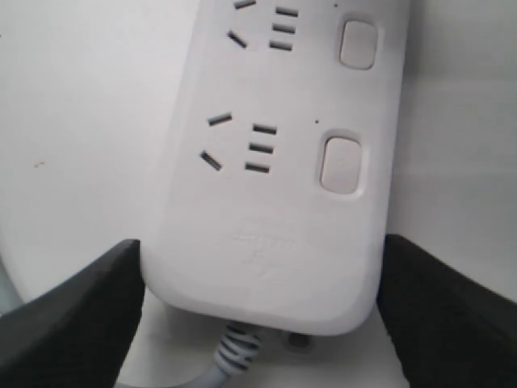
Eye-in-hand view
Which is safer from a crop that removes the bottom part of the photo, the power strip or the switch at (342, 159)? The switch.
Rotate this picture by 180°. Which side is the power strip on relative to the switch, left or right? Right.
With image x growing to the right, if the target is the switch and the gripper is at the power strip, is the error (target x minus gripper x) negative or positive? Positive.
If fog creeps into the image from the top edge, which of the switch or the power strip is swallowed first? The switch.
